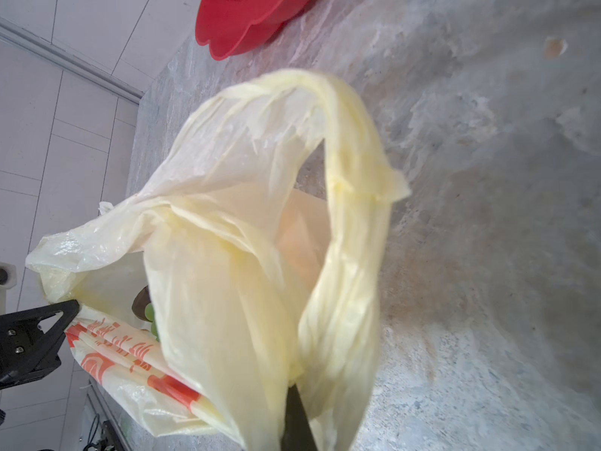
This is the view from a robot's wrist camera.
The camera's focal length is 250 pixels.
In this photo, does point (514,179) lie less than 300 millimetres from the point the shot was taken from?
Yes

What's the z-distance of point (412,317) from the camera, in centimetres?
15.8 centimetres

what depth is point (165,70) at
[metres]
0.568 metres

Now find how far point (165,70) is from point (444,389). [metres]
0.710 metres

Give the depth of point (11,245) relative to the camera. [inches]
20.4 inches

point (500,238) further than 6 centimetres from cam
Yes

